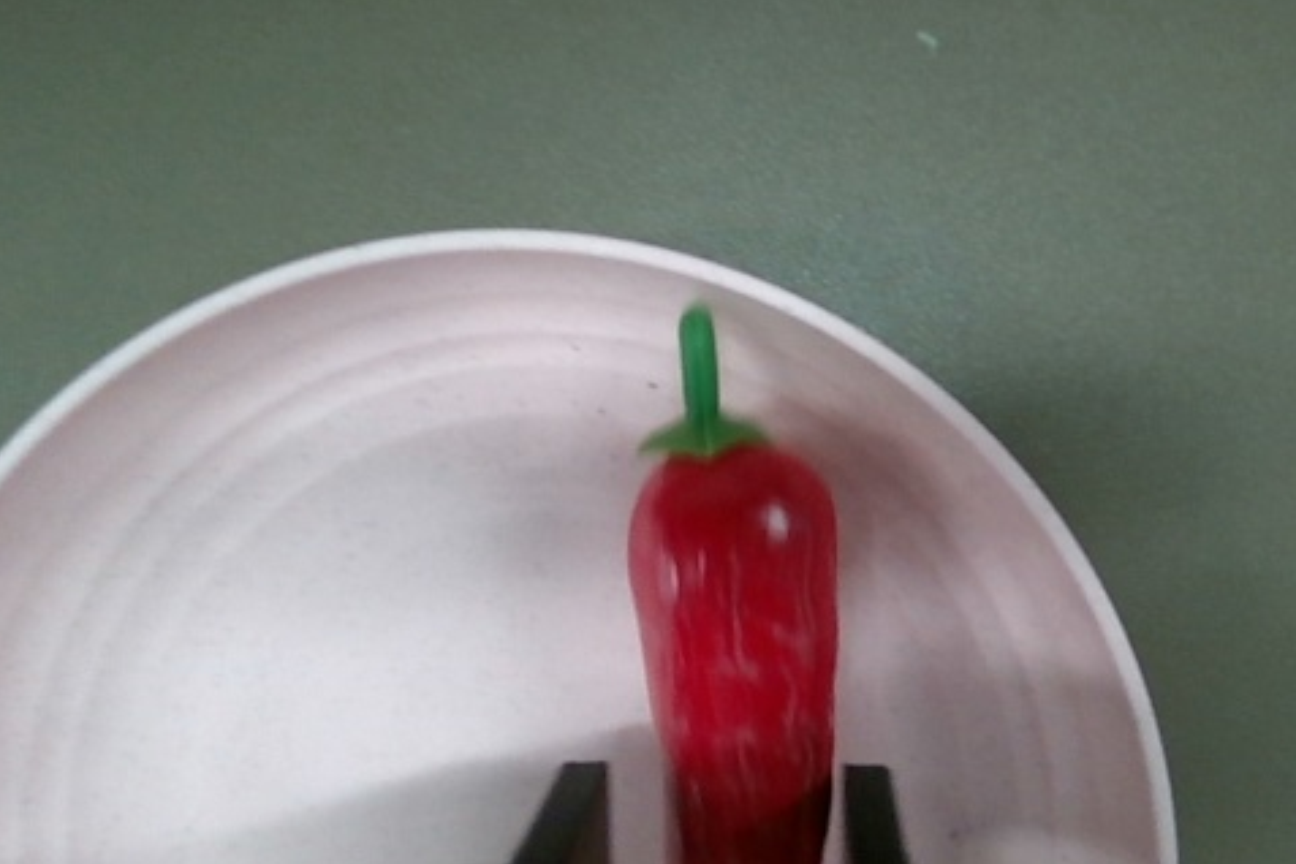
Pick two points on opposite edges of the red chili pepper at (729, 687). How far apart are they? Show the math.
Actual span ≈ 2.6 cm
Edge pixels: (648, 687), (835, 687)
Apparent span = 835 - 648 = 187 px
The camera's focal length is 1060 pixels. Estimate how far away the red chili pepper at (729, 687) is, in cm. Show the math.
Distance = focal length · actual span / apparent span = 1060 · 2.6 / 187 = 14.7 cm
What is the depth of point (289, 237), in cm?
17.8
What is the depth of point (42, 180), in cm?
17.8
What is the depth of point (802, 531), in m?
0.15
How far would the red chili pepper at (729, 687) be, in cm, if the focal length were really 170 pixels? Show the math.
Distance = focal length · actual span / apparent span = 170 · 2.6 / 187 = 2.4 cm
